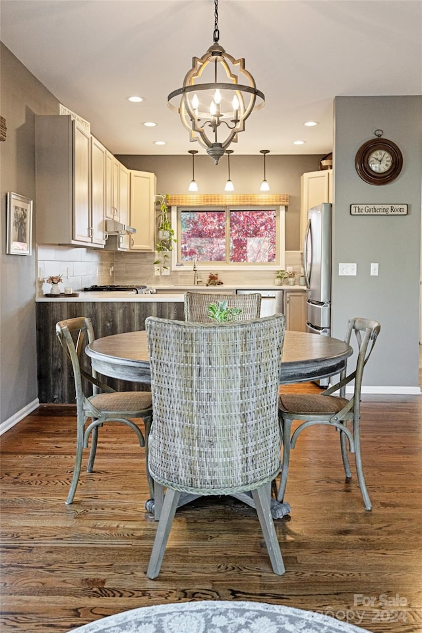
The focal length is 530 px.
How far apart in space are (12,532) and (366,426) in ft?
8.18

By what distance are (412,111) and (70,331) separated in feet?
12.1

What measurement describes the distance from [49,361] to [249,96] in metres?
2.89

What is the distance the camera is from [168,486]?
74.0 inches

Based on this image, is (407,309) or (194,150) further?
(194,150)

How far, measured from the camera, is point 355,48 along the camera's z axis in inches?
142

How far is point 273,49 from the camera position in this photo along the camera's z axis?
3.61m

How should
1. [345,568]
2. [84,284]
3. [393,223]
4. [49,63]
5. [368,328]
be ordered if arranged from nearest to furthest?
1. [345,568]
2. [368,328]
3. [49,63]
4. [393,223]
5. [84,284]

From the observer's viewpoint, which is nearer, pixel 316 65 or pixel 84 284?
pixel 316 65

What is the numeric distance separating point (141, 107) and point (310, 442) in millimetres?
3358

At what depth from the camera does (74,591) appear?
184cm

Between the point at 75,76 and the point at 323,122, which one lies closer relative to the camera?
the point at 75,76

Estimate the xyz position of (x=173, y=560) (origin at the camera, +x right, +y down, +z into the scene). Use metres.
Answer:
(-0.15, 0.94, 2.03)

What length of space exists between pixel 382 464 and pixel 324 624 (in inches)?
60.1

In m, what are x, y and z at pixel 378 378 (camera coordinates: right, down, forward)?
(1.53, 0.56, 4.82)

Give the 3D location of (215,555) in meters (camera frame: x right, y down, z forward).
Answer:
(0.02, 0.94, 2.07)

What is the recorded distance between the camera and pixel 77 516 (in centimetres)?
239

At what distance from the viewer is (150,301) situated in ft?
14.4

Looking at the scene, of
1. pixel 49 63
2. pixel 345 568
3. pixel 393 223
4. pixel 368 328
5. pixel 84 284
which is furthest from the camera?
pixel 84 284

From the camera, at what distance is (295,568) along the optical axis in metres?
1.98

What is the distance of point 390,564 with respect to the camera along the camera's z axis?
2.01 m

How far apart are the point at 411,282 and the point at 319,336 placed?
2.23 meters

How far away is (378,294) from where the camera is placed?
4.77m
